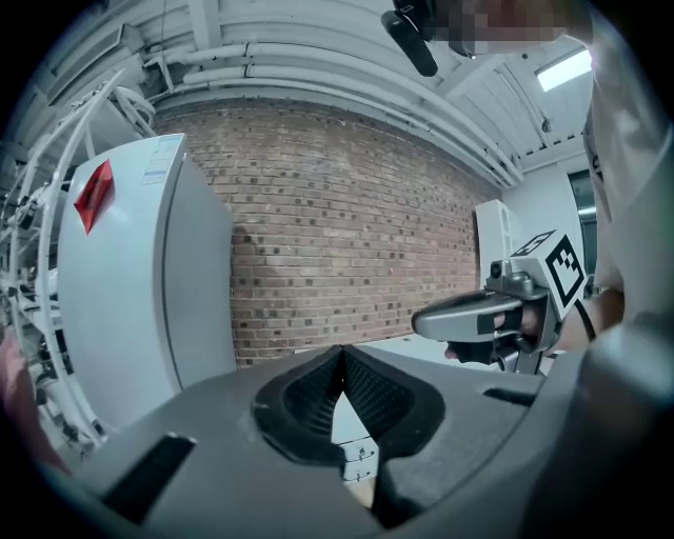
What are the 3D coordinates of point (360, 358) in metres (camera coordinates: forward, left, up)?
(0.091, -0.013, -0.056)

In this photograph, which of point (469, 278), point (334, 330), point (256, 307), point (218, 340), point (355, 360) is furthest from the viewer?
point (469, 278)

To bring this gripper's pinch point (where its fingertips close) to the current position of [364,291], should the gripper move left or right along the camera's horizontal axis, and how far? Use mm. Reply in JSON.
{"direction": "right", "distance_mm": 157}

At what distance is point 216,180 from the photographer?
0.74 metres

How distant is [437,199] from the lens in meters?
1.25

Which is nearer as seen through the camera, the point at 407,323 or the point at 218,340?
the point at 218,340

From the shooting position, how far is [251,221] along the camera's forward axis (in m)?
0.81

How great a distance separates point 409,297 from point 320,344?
711 mm

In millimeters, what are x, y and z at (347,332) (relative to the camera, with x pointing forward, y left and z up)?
(971, -49, -409)

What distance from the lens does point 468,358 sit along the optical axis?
0.15m

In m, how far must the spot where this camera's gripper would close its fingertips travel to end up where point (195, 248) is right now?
0.55

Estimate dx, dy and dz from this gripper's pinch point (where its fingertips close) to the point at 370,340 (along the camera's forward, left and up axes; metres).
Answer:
(0.910, -0.201, -0.442)

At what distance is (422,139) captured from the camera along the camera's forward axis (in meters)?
1.25

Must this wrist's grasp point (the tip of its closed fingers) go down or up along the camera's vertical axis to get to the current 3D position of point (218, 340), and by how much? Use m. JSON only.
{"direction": "down", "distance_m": 0.249}

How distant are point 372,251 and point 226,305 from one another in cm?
89.4

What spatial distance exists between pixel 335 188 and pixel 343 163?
0.22m

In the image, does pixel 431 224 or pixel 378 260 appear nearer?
pixel 378 260

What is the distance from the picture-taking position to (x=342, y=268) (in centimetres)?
97.1

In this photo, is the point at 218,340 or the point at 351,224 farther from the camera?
the point at 351,224

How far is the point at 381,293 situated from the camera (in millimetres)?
1051

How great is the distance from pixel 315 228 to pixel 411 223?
2.409ft

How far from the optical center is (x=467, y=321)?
0.12m

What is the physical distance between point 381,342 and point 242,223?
114.7cm

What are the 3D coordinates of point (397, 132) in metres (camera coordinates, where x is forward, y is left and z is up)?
(1.148, -0.530, 1.242)

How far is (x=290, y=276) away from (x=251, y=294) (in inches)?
9.46

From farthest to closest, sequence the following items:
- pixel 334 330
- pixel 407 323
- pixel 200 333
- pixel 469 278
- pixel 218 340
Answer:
pixel 469 278, pixel 407 323, pixel 334 330, pixel 218 340, pixel 200 333

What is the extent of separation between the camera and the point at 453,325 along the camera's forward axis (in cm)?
13.3
